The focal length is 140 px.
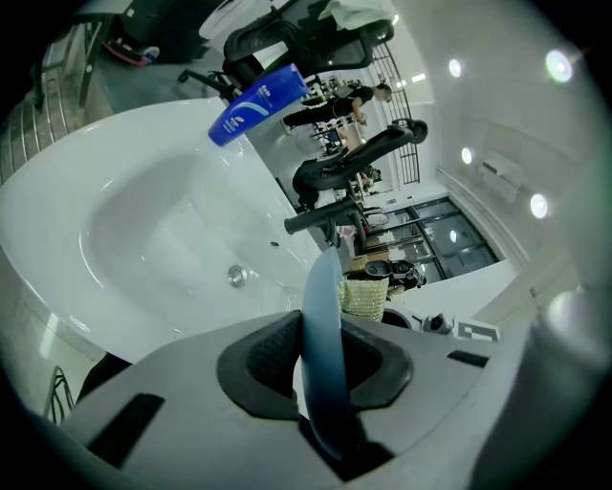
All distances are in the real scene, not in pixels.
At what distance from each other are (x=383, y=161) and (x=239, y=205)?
19.027ft

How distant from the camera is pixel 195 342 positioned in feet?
0.19

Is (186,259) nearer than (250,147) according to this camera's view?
Yes

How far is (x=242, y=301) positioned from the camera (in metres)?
0.34

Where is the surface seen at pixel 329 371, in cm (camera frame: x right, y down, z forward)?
(1.3, 8.4, 7.5)

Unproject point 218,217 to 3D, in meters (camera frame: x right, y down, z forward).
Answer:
(-0.192, -0.054, 0.276)

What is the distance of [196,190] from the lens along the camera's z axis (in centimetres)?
22.2

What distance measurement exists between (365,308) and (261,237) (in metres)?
0.27

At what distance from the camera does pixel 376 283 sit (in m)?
0.15

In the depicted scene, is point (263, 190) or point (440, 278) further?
point (440, 278)

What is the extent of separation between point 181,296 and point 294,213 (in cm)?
33.3

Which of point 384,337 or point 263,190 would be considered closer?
point 384,337

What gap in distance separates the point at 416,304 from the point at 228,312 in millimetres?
3893

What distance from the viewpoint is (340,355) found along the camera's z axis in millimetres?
78

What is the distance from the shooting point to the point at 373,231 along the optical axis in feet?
16.13

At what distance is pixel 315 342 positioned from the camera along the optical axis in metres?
0.09

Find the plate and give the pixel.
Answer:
[320, 315]

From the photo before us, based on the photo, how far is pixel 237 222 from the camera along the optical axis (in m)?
0.30
